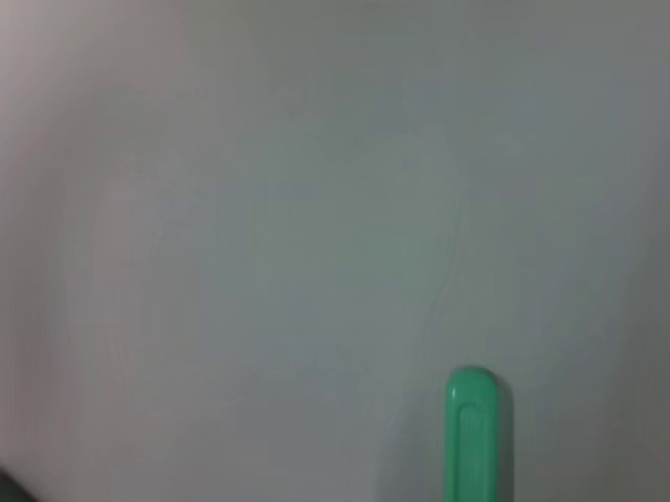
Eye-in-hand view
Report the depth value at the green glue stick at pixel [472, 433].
Estimated at 7.4 inches.
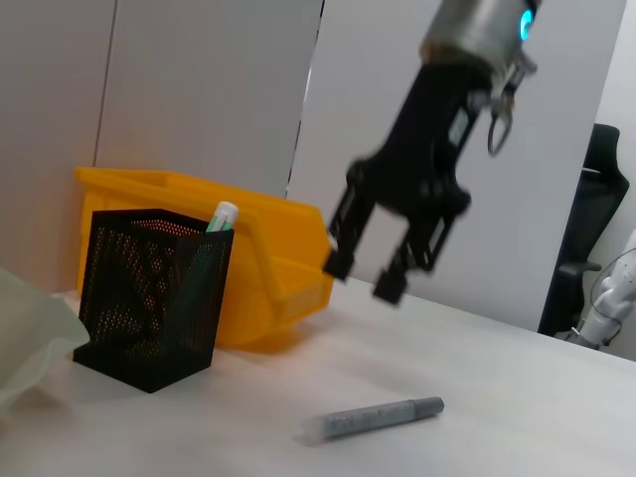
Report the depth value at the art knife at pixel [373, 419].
Estimated at 16.3 inches.
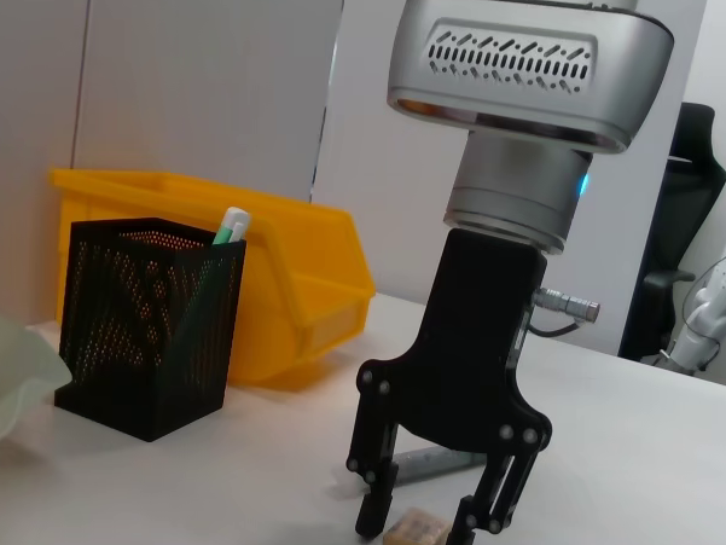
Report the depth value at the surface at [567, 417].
Estimated at 22.8 inches.
